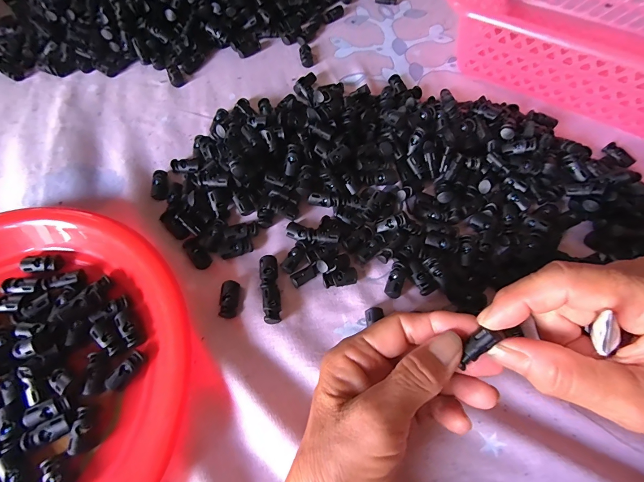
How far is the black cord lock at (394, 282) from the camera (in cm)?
25.3
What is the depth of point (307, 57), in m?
0.367
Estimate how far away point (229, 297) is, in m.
0.242
